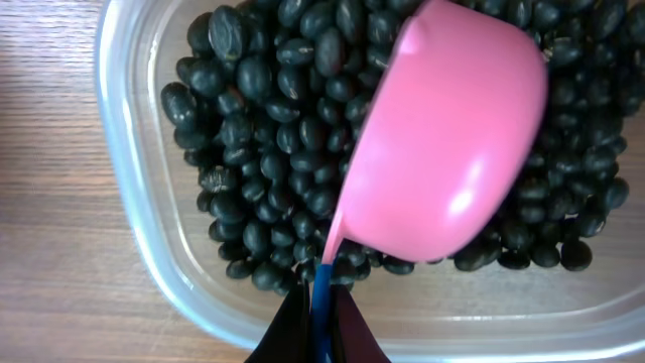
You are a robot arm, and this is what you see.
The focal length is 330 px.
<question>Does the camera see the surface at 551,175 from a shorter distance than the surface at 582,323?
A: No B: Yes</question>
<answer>B</answer>
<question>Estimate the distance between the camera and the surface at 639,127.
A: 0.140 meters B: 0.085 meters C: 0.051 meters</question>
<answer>A</answer>
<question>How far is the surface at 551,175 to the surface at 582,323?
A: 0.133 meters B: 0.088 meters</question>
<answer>A</answer>
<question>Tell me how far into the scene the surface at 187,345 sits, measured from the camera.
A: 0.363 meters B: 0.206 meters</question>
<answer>B</answer>
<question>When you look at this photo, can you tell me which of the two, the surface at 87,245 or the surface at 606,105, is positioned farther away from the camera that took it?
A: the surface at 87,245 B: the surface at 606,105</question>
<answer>A</answer>
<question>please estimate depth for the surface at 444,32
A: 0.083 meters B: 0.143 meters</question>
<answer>A</answer>
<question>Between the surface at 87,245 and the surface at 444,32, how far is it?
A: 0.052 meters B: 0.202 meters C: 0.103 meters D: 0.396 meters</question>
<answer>B</answer>
